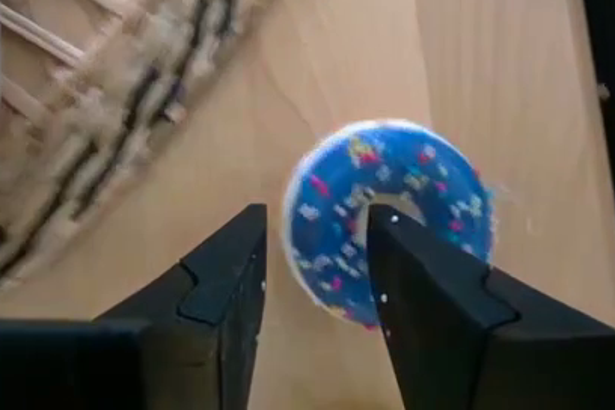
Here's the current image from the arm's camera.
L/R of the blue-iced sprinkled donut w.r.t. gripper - Right.
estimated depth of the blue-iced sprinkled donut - 4 inches.
